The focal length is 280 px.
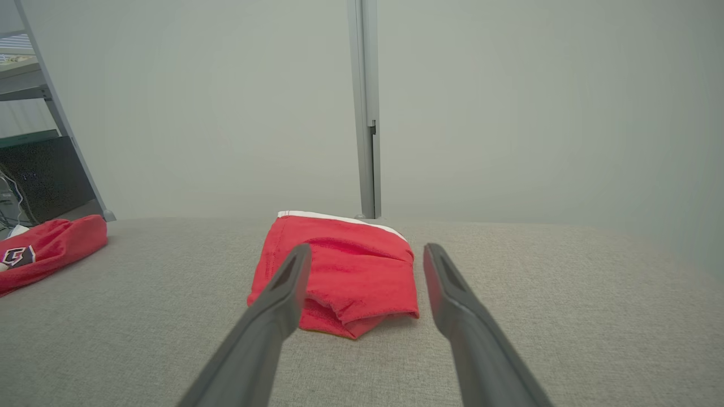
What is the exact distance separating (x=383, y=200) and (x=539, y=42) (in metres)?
0.48

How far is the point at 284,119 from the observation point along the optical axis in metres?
0.74

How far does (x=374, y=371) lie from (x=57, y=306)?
0.36 m

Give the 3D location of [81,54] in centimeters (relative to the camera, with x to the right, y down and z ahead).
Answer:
(-80.9, -49.6, 75.6)

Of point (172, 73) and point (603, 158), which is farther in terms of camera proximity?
point (172, 73)

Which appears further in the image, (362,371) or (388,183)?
(388,183)

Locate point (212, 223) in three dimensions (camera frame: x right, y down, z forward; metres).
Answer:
(-0.271, -0.005, 0.502)

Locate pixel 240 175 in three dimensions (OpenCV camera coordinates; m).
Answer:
(-0.366, -0.153, 0.837)

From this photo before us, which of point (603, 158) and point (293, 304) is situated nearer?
point (293, 304)

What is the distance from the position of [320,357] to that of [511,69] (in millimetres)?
661

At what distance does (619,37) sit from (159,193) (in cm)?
127.3

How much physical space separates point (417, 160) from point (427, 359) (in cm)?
56.5

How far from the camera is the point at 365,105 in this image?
0.69 meters

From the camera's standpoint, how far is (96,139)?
34.44 inches

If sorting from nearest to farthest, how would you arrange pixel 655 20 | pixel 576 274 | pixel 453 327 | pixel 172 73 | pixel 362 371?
pixel 453 327 → pixel 362 371 → pixel 576 274 → pixel 655 20 → pixel 172 73

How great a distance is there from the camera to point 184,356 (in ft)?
0.76

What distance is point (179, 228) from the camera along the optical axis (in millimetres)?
490

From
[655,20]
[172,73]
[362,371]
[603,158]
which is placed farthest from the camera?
[172,73]

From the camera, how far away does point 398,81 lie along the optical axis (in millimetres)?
635

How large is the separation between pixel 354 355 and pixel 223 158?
786 mm

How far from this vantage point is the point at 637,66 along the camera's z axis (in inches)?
20.49

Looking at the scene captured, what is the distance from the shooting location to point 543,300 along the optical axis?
26.8cm

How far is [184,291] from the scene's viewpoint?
30.5cm
